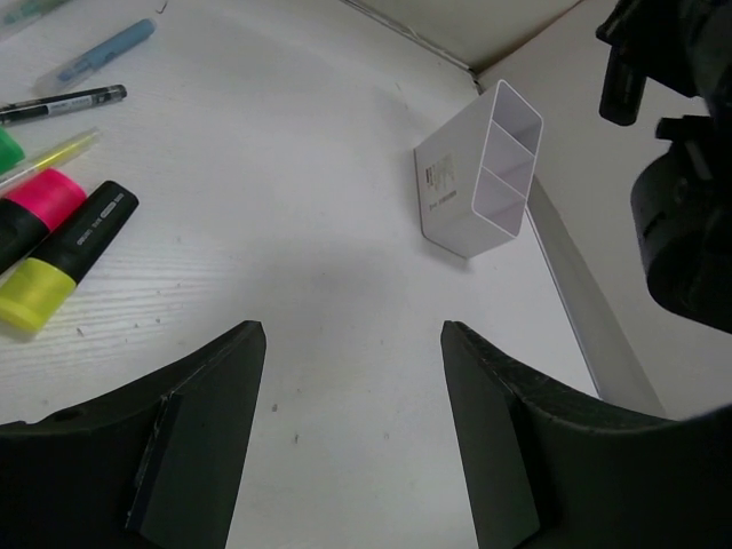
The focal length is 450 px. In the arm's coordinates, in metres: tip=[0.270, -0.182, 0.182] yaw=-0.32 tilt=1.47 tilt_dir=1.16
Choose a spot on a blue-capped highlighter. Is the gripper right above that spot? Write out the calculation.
Blue-capped highlighter: pixel (72, 73)
Going straight down, the gripper lands at: (164, 424)
Gap right in the image ~ -0.113 m
Gap up in the image ~ 0.208 m
Image right, in the arm's axes = (cos(yaw), sin(yaw)) = (cos(-0.32), sin(-0.32)) = (0.949, -0.315)
Image up, in the arm's axes = (-sin(yaw), cos(yaw)) = (0.315, 0.949)
Move = gap right * image right + gap up * image up = -0.113 * (0.949, -0.315) + 0.208 * (0.315, 0.949) = (-0.042, 0.233) m
Goal = tip + move = (0.270, -0.182) + (-0.042, 0.233) = (0.228, 0.051) m
Length of the move = sqrt((-0.042)**2 + 0.233**2) = 0.237 m
Lined up (within 0.02 m)? 0.237 >= 0.02, so no
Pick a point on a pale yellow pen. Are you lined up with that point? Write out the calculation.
Pale yellow pen: pixel (72, 148)
Going straight down, the gripper lands at: (164, 424)
Gap right in the image ~ -0.097 m
Gap up in the image ~ 0.151 m
Image right, in the arm's axes = (cos(yaw), sin(yaw)) = (cos(-0.32), sin(-0.32)) = (0.949, -0.315)
Image up, in the arm's axes = (-sin(yaw), cos(yaw)) = (0.315, 0.949)
Move = gap right * image right + gap up * image up = -0.097 * (0.949, -0.315) + 0.151 * (0.315, 0.949) = (-0.044, 0.174) m
Goal = tip + move = (0.270, -0.182) + (-0.044, 0.174) = (0.226, -0.008) m
Length of the move = sqrt((-0.044)**2 + 0.174**2) = 0.179 m
Lined up (within 0.02 m)? 0.179 >= 0.02, so no
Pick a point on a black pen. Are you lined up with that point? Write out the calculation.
Black pen: pixel (97, 94)
Going straight down, the gripper lands at: (164, 424)
Gap right in the image ~ -0.097 m
Gap up in the image ~ 0.201 m
Image right, in the arm's axes = (cos(yaw), sin(yaw)) = (cos(-0.32), sin(-0.32)) = (0.949, -0.315)
Image up, in the arm's axes = (-sin(yaw), cos(yaw)) = (0.315, 0.949)
Move = gap right * image right + gap up * image up = -0.097 * (0.949, -0.315) + 0.201 * (0.315, 0.949) = (-0.029, 0.221) m
Goal = tip + move = (0.270, -0.182) + (-0.029, 0.221) = (0.241, 0.039) m
Length of the move = sqrt((-0.029)**2 + 0.221**2) = 0.223 m
Lined up (within 0.02 m)? 0.223 >= 0.02, so no
